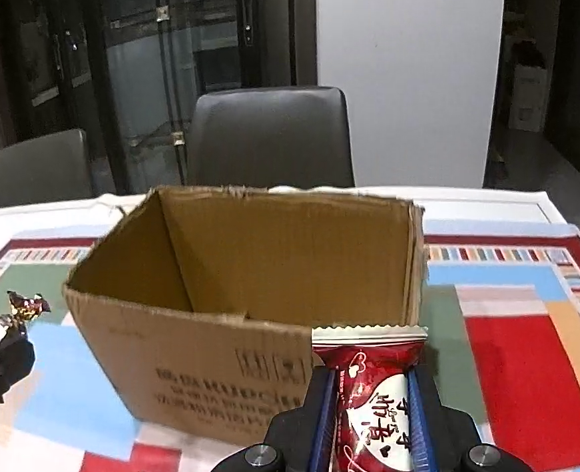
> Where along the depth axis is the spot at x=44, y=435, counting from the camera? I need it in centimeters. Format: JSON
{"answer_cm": 30.9}
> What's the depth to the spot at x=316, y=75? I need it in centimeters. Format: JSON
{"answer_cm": 126.8}
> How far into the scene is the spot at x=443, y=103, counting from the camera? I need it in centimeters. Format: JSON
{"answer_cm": 123.4}
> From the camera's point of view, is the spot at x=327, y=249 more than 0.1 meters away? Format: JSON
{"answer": true}
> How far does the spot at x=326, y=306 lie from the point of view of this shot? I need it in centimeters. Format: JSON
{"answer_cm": 37.1}
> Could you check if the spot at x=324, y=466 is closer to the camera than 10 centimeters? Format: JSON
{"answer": true}
